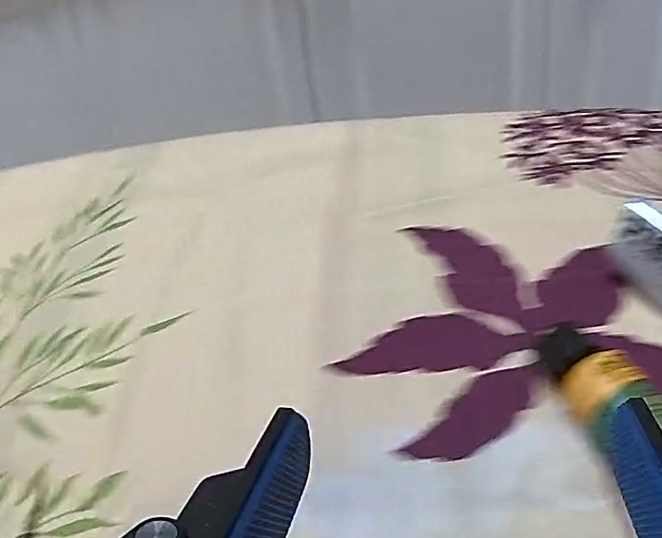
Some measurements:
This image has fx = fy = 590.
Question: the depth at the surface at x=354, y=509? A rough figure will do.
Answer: 0.16 meters

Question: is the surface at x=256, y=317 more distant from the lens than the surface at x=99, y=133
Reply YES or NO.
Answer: NO

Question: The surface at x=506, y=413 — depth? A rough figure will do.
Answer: 0.18 meters

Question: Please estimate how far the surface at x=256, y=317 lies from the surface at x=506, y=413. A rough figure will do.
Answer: 0.10 meters

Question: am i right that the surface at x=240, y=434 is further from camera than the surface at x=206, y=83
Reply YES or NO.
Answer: NO

